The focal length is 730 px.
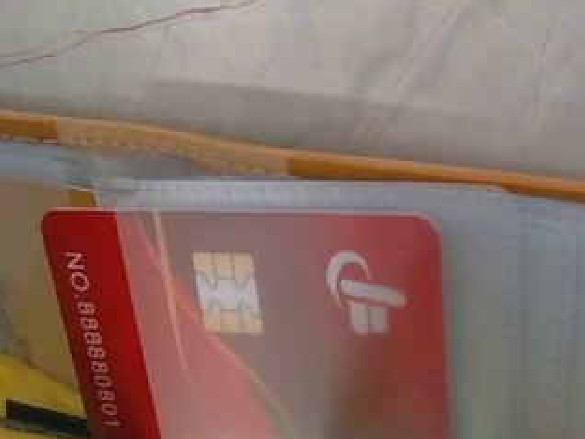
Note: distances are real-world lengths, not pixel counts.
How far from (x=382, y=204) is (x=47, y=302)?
0.214 ft

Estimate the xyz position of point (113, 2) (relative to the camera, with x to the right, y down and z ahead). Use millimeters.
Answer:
(-25, -30, 106)

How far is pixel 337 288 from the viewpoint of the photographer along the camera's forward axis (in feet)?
0.28

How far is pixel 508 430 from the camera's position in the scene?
0.08m

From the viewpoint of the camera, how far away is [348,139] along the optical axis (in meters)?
0.09

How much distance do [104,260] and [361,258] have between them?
1.41 inches

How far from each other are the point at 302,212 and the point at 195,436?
0.04 meters

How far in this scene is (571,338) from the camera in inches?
2.90

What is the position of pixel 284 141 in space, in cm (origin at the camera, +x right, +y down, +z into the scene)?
(-0.1, -1.0, 9.8)

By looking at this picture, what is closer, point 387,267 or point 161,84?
point 387,267

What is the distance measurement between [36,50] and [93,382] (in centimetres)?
5.2

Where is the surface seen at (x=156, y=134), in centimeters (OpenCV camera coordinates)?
(-1.9, -1.2, 10.5)

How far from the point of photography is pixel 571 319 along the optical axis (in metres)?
0.07

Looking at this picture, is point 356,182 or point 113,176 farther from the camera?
point 113,176

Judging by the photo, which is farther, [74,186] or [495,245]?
[74,186]

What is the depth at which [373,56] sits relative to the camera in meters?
0.09

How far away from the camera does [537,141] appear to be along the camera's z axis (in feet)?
0.26

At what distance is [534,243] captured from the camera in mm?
74

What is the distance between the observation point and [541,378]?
0.08 m
